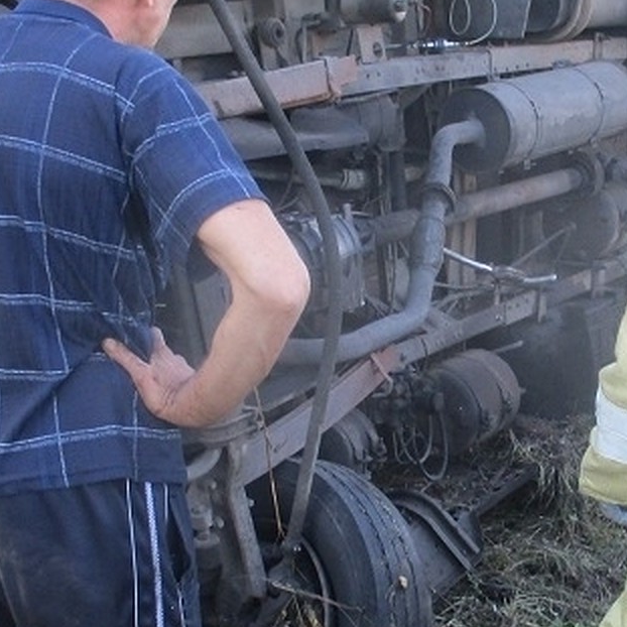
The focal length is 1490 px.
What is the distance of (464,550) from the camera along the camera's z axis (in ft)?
14.7

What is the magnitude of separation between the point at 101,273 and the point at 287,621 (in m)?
1.71

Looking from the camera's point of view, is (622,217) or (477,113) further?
(622,217)

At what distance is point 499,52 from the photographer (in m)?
5.12

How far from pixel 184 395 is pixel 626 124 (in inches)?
150

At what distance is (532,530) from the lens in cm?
515

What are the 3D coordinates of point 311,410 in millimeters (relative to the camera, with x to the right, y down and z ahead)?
(-3, 234, 3578)

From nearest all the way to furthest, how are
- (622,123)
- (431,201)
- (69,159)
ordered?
(69,159) → (431,201) → (622,123)

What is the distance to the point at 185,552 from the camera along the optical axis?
2.40 metres

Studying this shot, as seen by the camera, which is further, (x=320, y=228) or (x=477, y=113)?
(x=477, y=113)

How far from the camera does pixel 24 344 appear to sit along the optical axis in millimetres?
2226

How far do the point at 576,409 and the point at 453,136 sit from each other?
171cm

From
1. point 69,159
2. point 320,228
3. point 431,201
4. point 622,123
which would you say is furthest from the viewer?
point 622,123

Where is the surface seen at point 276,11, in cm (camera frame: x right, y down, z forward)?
(-10, -85, 422)

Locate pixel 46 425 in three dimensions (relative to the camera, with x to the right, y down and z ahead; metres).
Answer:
(-0.39, 0.17, 2.24)

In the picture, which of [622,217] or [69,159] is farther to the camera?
[622,217]

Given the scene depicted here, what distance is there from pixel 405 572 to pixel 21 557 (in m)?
1.55

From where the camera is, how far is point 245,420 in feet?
11.3

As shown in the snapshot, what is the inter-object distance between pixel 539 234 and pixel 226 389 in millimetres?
3885

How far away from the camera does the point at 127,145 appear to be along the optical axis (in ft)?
7.10

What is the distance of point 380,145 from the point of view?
182 inches

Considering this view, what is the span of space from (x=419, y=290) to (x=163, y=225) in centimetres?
214

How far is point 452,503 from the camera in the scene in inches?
201
